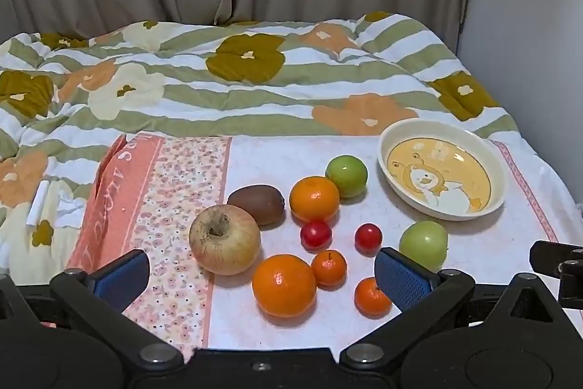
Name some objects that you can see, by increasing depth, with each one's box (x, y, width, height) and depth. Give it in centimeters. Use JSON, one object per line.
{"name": "orange fruit", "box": [252, 254, 64, 64], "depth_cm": 30.2}
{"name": "orange fruit", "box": [354, 277, 38, 40], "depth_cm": 30.8}
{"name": "green apple", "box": [398, 221, 50, 51], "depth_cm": 32.9}
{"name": "orange fruit", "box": [311, 250, 36, 37], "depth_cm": 33.4}
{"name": "red cherry tomato", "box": [355, 223, 27, 31], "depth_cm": 36.0}
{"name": "red cherry tomato", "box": [300, 221, 32, 29], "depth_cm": 37.2}
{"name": "orange fruit", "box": [289, 176, 51, 46], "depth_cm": 38.6}
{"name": "brown kiwi", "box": [227, 184, 58, 43], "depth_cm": 39.4}
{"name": "green apple", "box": [325, 155, 43, 43], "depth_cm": 40.9}
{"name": "white yellow bowl", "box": [378, 119, 128, 102], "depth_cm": 45.4}

